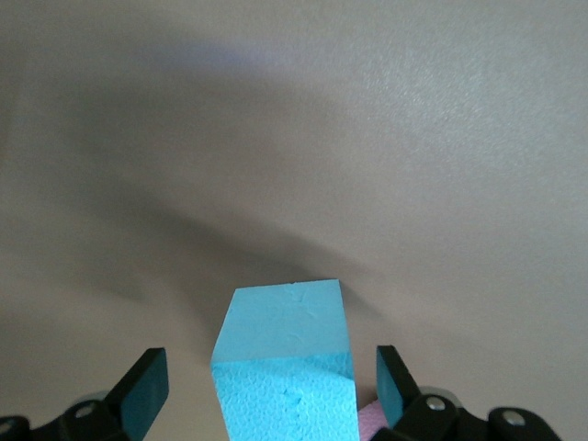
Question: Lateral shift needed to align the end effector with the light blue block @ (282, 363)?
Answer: right by 5 mm

